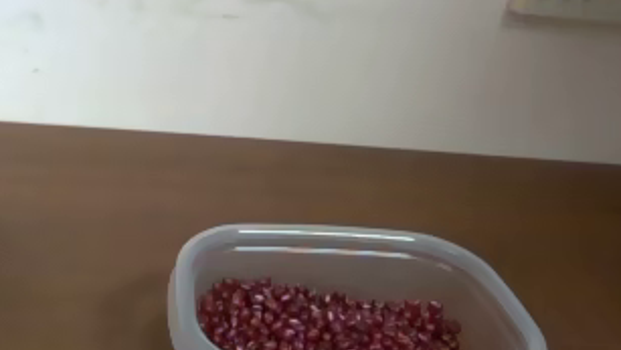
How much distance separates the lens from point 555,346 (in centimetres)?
42.9

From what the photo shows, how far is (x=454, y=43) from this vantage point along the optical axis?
2.114 feet

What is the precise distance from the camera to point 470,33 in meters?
0.643

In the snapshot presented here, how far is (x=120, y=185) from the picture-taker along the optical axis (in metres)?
0.512

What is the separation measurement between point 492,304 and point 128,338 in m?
0.191

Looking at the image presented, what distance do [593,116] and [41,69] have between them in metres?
0.541

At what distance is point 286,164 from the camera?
1.962 ft

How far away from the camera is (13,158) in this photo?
0.518 meters

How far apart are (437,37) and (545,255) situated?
0.732ft

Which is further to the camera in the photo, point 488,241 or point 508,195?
point 508,195

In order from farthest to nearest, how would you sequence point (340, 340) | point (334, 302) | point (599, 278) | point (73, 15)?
point (73, 15) → point (599, 278) → point (334, 302) → point (340, 340)

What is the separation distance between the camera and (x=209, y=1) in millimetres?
576

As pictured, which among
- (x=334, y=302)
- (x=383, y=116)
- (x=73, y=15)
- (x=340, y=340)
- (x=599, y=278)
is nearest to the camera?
(x=340, y=340)

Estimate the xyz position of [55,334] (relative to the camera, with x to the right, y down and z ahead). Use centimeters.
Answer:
(-14.1, 8.9, 34.3)

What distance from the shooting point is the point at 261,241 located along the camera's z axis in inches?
13.30

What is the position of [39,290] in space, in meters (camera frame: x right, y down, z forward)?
(-0.164, 0.070, 0.374)

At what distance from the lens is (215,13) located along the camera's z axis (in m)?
0.581

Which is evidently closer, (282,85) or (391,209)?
(391,209)

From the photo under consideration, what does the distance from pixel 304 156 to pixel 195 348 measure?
38.3cm

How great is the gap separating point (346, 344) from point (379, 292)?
0.052 meters

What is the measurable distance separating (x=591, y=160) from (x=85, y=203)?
1.725ft

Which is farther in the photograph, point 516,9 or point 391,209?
point 516,9

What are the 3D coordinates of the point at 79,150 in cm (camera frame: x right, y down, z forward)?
(-20.1, -2.1, 55.1)
